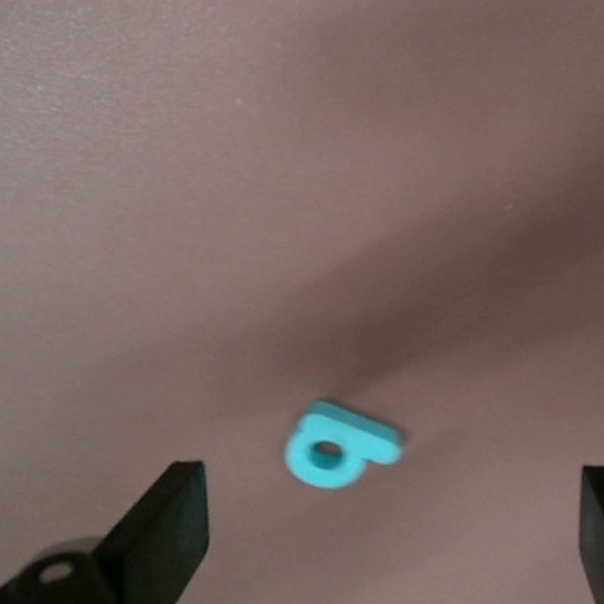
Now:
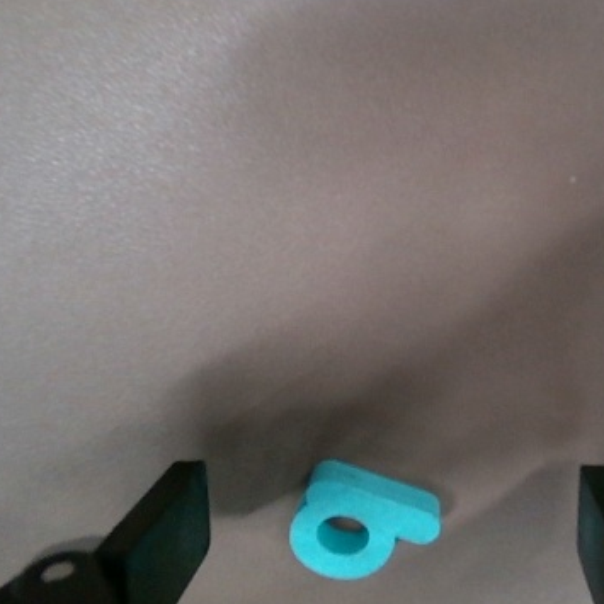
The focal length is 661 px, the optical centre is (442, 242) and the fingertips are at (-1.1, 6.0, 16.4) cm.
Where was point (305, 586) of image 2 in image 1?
[294, 489]
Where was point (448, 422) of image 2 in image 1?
[419, 363]
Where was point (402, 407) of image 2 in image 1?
[383, 349]
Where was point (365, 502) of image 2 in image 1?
[344, 432]
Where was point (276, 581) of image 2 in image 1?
[271, 487]
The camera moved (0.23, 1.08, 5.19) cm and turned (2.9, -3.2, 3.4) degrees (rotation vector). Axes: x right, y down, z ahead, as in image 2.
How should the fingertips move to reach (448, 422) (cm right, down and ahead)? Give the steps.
Same point in image 1: (419, 363)
Lens distortion: too large to triangulate
Depth by eye: about 15.1 cm
Right of the camera = (x - centre x) * depth / focal length = (448 - 442) * 15.1 / 661 = 0.1 cm
Down from the camera = (y - centre y) * depth / focal length = (422 - 242) * 15.1 / 661 = 4.1 cm
From the fingertips = (right, down, depth) - fingertips = (0.1, 4.1, 15.1) - (-1.1, 6.0, 16.4) = (1.2, -1.9, -1.3) cm
Between the fingers? no
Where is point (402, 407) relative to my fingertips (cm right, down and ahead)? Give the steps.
Same point in image 1: (383, 349)
Lens distortion: too large to triangulate
Depth by eye: about 15.0 cm
Right of the camera = (x - centre x) * depth / focal length = (402 - 442) * 15.0 / 661 = -0.9 cm
Down from the camera = (y - centre y) * depth / focal length = (407 - 242) * 15.0 / 661 = 3.7 cm
From the fingertips = (right, down, depth) - fingertips = (-0.9, 3.7, 15.0) - (-1.1, 6.0, 16.4) = (0.2, -2.3, -1.4) cm
Between the fingers? no
